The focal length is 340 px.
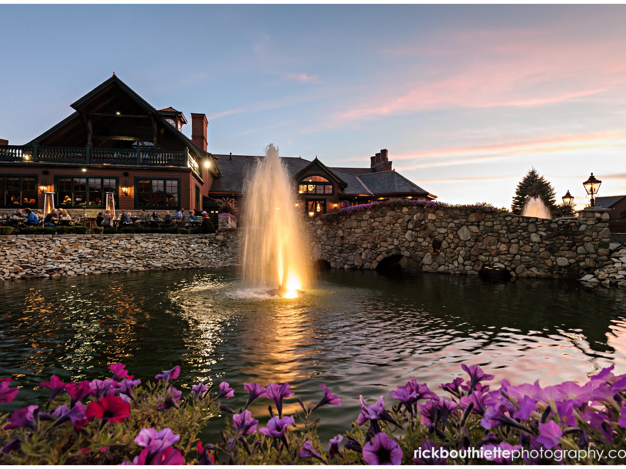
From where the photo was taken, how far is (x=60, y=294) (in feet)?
34.9

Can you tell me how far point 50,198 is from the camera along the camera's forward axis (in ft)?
63.1

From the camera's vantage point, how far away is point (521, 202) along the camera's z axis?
45.8m

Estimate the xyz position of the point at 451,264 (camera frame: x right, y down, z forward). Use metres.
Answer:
(7.05, 1.53, 17.52)

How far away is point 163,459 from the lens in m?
1.68

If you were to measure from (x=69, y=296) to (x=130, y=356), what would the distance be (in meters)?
6.74

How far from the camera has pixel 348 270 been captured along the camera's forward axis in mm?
19645

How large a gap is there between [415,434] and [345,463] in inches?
18.4

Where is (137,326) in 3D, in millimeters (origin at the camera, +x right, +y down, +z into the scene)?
(-3755, 1970, 7074)

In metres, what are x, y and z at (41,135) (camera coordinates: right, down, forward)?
(-19.50, -7.10, 23.44)

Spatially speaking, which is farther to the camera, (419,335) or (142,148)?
(142,148)

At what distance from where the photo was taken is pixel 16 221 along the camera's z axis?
692 inches

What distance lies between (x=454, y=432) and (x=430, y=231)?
55.3 ft

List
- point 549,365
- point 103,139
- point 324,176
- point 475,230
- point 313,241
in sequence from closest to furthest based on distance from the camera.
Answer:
point 549,365 → point 475,230 → point 313,241 → point 103,139 → point 324,176

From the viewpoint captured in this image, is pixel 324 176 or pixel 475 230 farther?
pixel 324 176

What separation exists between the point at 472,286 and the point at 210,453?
1272cm

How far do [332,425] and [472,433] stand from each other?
6.00 feet

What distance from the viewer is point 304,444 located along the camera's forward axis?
2.01m

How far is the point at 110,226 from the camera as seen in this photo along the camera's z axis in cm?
1834

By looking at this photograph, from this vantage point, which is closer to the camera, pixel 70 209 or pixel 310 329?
pixel 310 329

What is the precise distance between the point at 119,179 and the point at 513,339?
1026 inches

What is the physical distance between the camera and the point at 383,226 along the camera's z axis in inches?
758

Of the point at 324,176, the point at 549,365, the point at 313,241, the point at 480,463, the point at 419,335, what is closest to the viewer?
the point at 480,463
